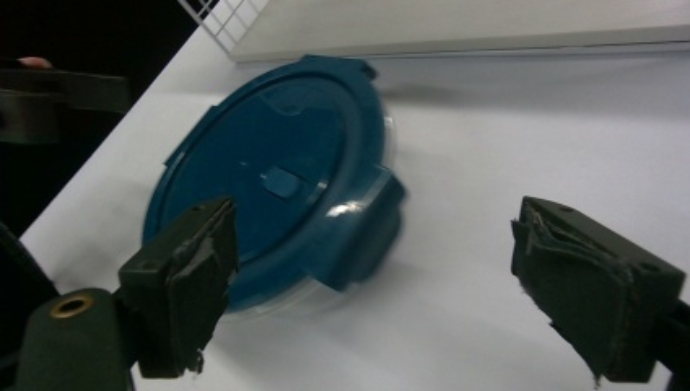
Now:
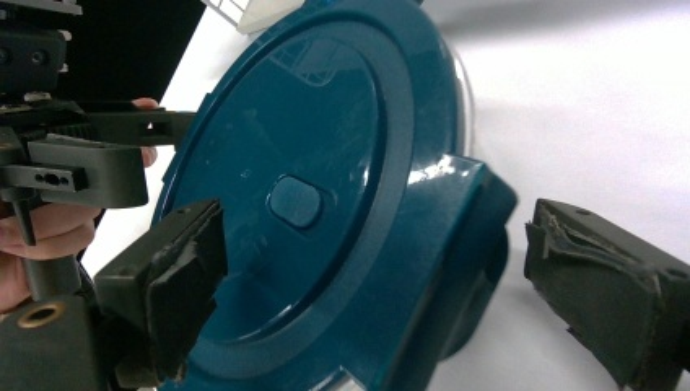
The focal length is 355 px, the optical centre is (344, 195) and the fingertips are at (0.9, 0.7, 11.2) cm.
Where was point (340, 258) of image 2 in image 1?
[307, 215]
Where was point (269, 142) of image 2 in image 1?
[262, 145]
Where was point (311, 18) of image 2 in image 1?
[302, 72]
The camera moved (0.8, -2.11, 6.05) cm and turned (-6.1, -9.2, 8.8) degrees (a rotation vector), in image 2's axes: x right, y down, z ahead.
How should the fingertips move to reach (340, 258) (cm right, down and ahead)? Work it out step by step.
Match in image 1: (307, 215)
Lens distortion: small
With the camera's turn undone = (307, 215) rotated by (6.1, 9.2, -8.8) degrees = (365, 178)
Shift in y = 178 - 258 = -80 px
Pixels from centre = 178 - 195 = -17 px
Depth = (focal length * move down - pixels from centre * move ahead) / shift = (355 * (-2.11) - (-17) * 6.05) / (-80) = (-749.05 - (-102.85)) / (-80) = -646.2 / (-80) = 8.1 cm
Right of the camera = (x - centre x) * depth / focal length = (340 - 344) * 8.1 / 355 = -0.1 cm
Down from the camera = (y - centre y) * depth / focal length = (258 - 195) * 8.1 / 355 = 1.4 cm
From the fingertips = (right, down, depth) - fingertips = (-0.1, 1.4, 8.1) - (0.9, 0.7, 11.2) = (-1.0, 0.7, -3.1) cm
Between the fingers? maybe
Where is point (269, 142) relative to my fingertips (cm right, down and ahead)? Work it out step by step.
Match in image 1: (262, 145)
Lens distortion: small
With the camera's turn undone = (262, 145) rotated by (6.1, 9.2, -8.8) degrees = (310, 116)
Shift in x = 310 - 269 = 41 px
Pixels from centre = 310 - 344 = -34 px
Depth = (focal length * move right - pixels from centre * move ahead) / shift = (355 * 0.8 - (-34) * 6.05) / 41 = (284 - (-205.7)) / 41 = 489.7 / 41 = 11.9 cm
Right of the camera = (x - centre x) * depth / focal length = (269 - 344) * 11.9 / 355 = -2.5 cm
Down from the camera = (y - centre y) * depth / focal length = (142 - 195) * 11.9 / 355 = -1.8 cm
From the fingertips = (right, down, depth) - fingertips = (-2.5, -1.8, 11.9) - (0.9, 0.7, 11.2) = (-3.4, -2.5, 0.7) cm
Between the fingers? no
